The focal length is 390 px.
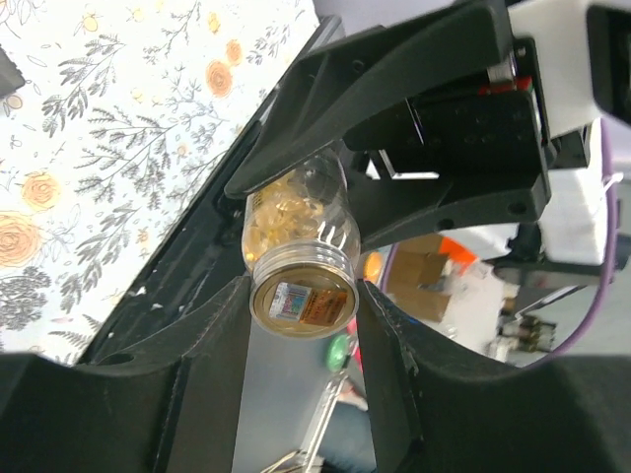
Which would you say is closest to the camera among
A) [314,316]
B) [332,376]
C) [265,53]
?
[314,316]

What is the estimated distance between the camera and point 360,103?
15.2 centimetres

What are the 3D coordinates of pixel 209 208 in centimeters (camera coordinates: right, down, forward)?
(-11.2, -3.6, 43.9)

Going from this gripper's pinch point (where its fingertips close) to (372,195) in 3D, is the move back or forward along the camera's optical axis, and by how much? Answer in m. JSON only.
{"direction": "forward", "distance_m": 0.064}

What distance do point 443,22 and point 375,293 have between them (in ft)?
0.31

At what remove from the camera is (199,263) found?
1.441ft

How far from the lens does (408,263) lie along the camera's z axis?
2.27 m

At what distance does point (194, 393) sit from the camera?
7.5 centimetres

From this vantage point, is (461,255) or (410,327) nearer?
(410,327)

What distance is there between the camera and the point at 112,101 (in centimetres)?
32.8

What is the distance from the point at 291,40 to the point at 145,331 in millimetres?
413

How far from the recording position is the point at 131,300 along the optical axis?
37.1 cm

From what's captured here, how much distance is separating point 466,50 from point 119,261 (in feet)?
1.08

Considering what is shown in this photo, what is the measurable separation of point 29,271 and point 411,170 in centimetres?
28.8

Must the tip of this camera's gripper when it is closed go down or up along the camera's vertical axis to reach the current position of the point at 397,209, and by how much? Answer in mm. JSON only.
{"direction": "up", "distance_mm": 33}

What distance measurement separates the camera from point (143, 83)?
35.0cm

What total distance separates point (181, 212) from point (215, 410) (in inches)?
13.50

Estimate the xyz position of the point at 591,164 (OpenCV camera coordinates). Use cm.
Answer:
(21.3, -5.7, 28.7)

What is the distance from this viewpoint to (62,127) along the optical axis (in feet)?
0.97

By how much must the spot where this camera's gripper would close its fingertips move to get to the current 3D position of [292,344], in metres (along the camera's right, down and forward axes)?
(-0.024, 0.154, 0.490)

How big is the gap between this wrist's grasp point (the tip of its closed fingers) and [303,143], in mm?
58

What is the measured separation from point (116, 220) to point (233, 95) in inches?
7.86

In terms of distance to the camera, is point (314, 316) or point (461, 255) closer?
point (314, 316)

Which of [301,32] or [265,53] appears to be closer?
[265,53]

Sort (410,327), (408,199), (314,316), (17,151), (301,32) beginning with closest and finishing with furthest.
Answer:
(410,327), (314,316), (408,199), (17,151), (301,32)

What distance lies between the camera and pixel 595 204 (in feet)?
1.08

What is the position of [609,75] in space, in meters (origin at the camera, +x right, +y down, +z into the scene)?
(0.108, -0.059, 0.137)
